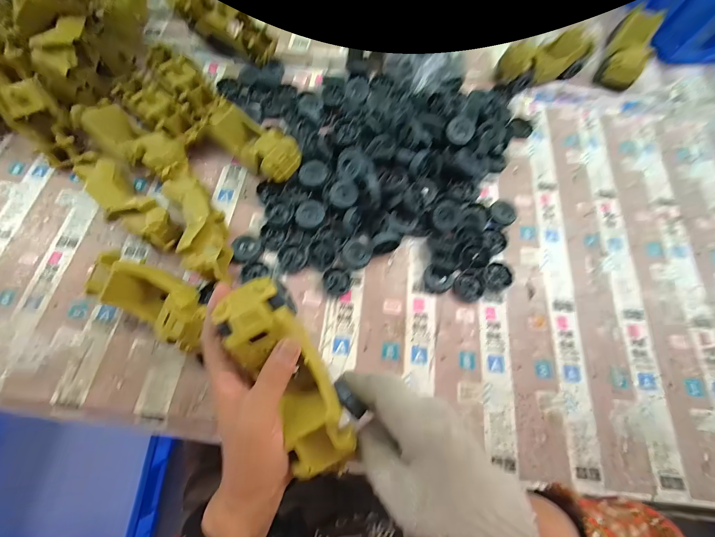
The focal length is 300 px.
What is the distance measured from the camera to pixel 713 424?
13.68 inches

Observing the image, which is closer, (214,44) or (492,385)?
(492,385)

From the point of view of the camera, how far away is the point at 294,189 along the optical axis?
413 millimetres

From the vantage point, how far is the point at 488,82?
0.532 meters

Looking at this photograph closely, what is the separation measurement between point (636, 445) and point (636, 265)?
242 mm

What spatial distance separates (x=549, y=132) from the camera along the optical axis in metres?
0.502

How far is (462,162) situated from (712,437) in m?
0.437

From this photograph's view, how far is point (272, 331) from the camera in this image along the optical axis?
0.234m

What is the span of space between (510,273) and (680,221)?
294 mm

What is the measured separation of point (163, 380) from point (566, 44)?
2.597ft

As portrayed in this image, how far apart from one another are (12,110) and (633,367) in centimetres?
87.9

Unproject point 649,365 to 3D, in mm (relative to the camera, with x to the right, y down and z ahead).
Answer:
(362, 121, 372)

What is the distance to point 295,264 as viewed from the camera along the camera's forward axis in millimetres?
390

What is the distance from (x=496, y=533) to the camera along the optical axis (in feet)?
0.657

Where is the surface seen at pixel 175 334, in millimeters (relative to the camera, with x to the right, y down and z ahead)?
(-190, 69, 313)

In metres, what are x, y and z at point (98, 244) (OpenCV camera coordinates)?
(-0.352, -0.032, 0.407)

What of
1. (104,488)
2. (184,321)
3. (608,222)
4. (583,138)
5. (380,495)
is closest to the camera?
(380,495)

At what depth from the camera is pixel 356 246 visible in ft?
1.300

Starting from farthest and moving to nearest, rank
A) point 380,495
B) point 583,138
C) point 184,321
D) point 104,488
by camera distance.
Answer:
point 104,488 > point 583,138 > point 184,321 > point 380,495

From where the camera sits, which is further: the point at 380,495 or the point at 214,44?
the point at 214,44

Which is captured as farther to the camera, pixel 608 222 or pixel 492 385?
pixel 608 222

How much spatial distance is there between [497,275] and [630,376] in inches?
7.70

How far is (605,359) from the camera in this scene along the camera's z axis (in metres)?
0.375
